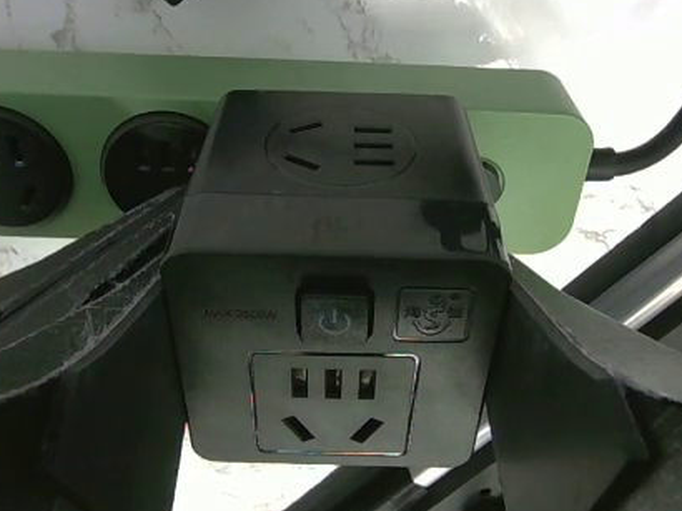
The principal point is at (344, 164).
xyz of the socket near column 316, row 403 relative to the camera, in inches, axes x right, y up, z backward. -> (-0.2, -1.8, -4.8)
